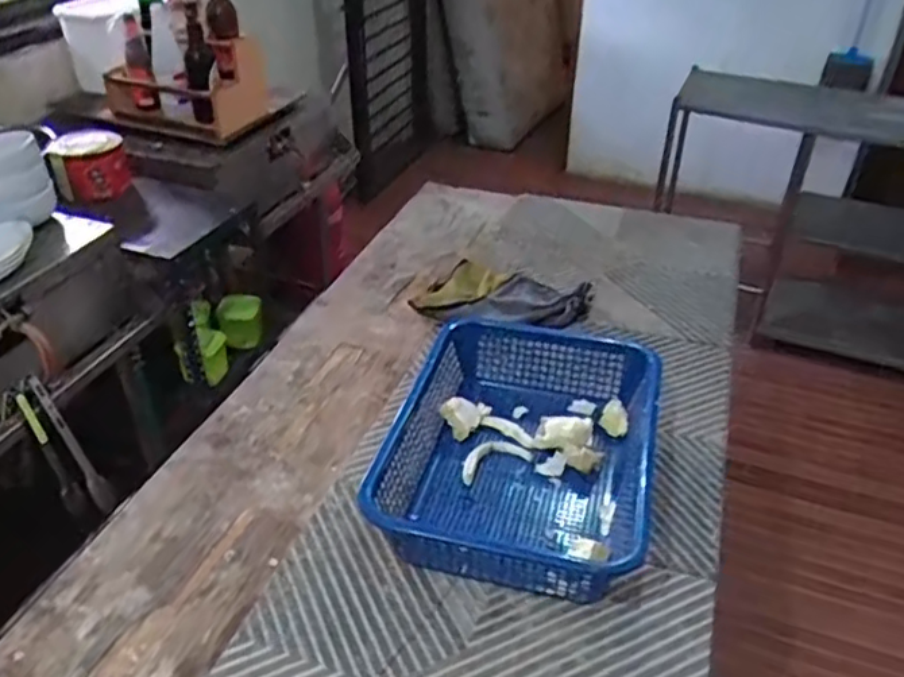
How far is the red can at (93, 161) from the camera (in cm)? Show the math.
Edge pixels: (49, 166), (129, 166)
True span ≈ 16.9 cm
Span in the image = 129 - 49 = 80 px
Focal length ≈ 750 px
Distance from the camera = focal length × true span / span in the image = 750 × 16.9 / 80 = 158.4 cm
